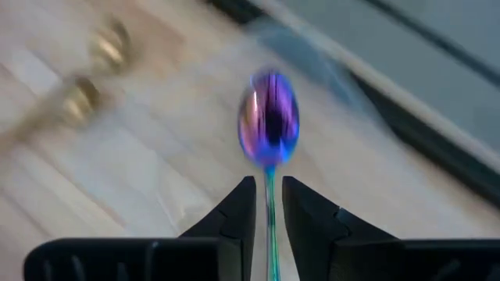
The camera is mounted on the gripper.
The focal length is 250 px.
Looking down the gripper's axis, the fingertips are behind the purple spoon seen at 269,117 by 0.05 m.
